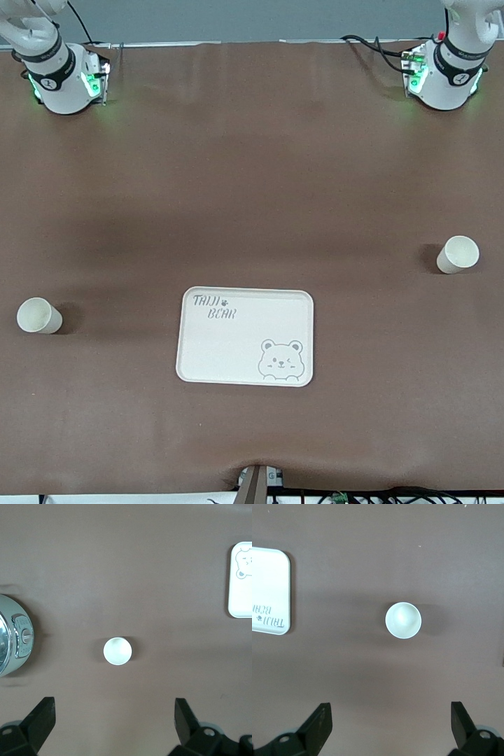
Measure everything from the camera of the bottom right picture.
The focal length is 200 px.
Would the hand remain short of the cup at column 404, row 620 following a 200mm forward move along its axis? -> Yes
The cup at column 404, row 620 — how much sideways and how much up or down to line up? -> Right 13mm and up 45mm
